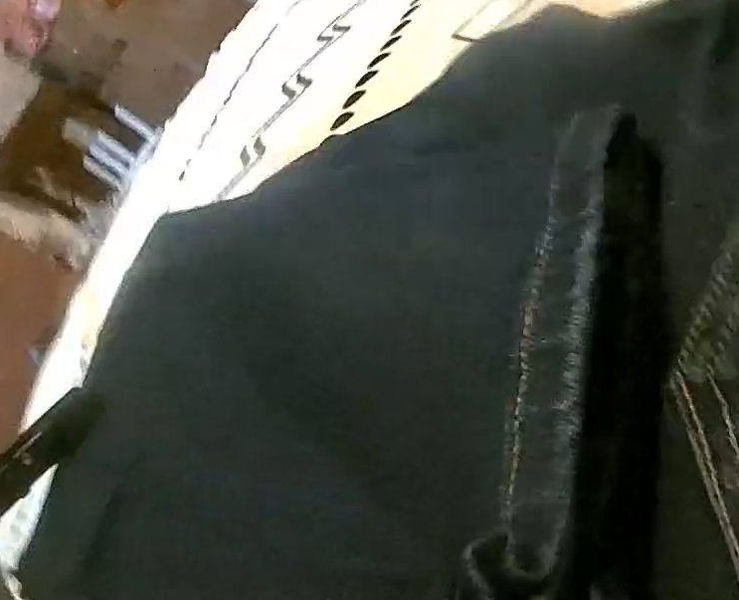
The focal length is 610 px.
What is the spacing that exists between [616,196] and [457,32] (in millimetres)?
220

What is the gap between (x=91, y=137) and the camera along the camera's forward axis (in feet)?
5.503

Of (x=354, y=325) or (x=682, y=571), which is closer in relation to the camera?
(x=682, y=571)

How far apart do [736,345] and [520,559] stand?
0.181 ft

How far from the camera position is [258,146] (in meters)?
0.449

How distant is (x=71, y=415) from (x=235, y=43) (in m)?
0.870

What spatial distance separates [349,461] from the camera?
0.500 ft

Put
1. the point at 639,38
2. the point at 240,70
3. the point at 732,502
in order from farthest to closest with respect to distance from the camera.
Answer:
the point at 240,70
the point at 639,38
the point at 732,502

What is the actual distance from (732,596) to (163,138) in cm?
98.2

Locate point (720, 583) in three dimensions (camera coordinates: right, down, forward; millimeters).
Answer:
(56, 46, 80)

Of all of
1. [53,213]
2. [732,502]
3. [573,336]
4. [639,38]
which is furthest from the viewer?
[53,213]

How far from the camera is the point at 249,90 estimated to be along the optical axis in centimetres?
61.8

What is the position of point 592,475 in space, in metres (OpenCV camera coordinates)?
(0.037, 0.029, 0.095)

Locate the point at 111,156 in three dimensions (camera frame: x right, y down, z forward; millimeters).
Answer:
(-779, -438, 1675)

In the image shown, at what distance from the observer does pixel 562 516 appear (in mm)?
92

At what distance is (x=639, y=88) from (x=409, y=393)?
0.099 meters

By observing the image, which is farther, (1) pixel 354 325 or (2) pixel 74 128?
(2) pixel 74 128

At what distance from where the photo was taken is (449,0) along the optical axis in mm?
348

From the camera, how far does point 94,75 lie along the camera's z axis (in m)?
1.636

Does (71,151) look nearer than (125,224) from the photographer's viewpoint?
No

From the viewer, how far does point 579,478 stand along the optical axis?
0.310 feet

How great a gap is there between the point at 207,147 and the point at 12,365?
929 millimetres

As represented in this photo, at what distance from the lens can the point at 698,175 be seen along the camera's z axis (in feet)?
0.387
